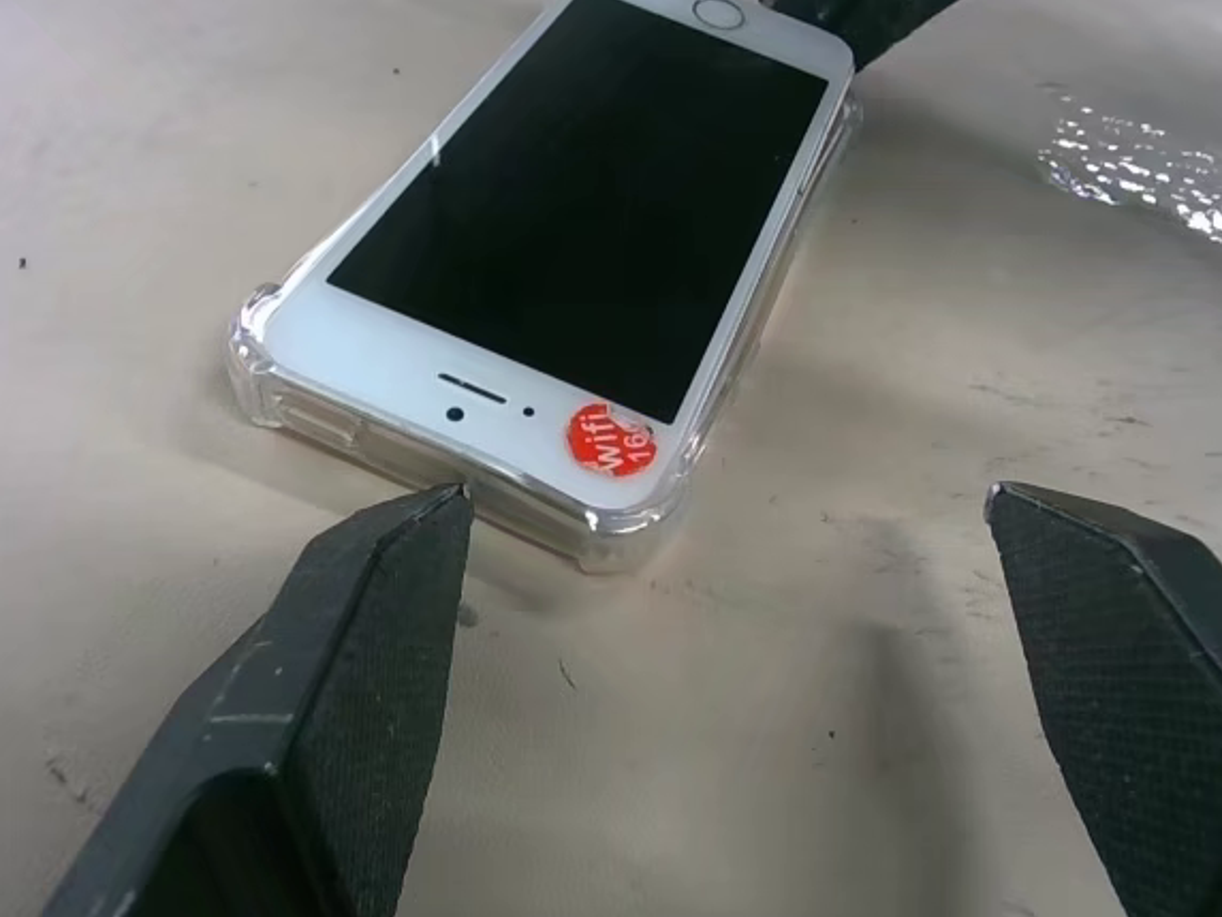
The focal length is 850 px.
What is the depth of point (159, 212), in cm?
12.7
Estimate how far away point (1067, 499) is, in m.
0.09
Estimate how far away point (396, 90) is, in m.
0.15
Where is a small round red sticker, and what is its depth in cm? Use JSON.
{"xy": [607, 443], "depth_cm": 10.6}
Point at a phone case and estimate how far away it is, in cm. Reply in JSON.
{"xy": [607, 539], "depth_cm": 10.3}
